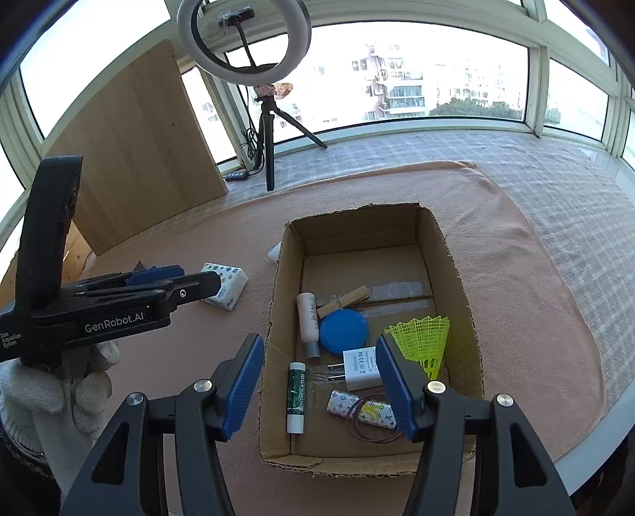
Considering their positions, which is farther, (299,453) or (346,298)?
(346,298)

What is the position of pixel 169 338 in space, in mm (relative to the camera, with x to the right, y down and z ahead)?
(-217, 92, 301)

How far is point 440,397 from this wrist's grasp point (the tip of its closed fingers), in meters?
0.074

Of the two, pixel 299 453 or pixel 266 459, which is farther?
pixel 299 453

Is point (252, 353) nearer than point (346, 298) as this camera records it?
Yes

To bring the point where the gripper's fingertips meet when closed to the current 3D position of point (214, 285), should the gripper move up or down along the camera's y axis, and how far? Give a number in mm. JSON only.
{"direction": "up", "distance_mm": 29}

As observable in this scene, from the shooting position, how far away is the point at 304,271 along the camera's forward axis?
309 millimetres

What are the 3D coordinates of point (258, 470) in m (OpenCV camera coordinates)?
(-0.060, 0.194, 0.181)

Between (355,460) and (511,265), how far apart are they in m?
0.289

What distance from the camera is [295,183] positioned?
0.453m

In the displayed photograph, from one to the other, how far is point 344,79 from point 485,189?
40.4cm

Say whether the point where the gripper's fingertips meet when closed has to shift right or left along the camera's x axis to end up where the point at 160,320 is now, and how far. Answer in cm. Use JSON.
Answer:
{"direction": "left", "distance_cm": 8.3}

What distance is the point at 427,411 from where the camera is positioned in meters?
0.066

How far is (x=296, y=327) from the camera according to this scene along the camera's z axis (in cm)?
26.0

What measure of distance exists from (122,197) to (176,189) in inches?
6.83

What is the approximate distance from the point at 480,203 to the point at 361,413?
347mm

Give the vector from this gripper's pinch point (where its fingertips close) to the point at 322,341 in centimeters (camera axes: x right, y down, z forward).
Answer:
(0.3, 2.8, 10.6)

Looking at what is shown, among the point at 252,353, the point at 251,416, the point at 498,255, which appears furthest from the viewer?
the point at 498,255

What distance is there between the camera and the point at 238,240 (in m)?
0.386

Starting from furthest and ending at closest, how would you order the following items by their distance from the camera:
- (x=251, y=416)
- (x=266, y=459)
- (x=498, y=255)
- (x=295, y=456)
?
(x=498, y=255), (x=251, y=416), (x=295, y=456), (x=266, y=459)

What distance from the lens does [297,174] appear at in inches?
18.69

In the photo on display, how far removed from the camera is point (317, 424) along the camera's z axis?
197 mm

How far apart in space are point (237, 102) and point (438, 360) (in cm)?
59.0

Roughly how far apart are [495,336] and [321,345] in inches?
7.46

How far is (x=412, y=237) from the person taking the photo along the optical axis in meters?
0.287

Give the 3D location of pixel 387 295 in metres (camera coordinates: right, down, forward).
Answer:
(0.075, 0.021, 0.261)

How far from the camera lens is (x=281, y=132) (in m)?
0.539
